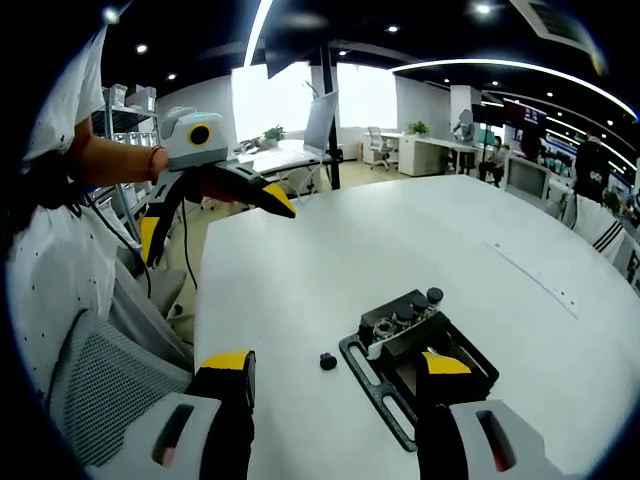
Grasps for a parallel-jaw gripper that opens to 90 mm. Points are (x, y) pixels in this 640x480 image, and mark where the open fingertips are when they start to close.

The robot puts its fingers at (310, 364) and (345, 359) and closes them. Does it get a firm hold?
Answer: Yes

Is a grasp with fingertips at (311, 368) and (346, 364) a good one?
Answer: Yes

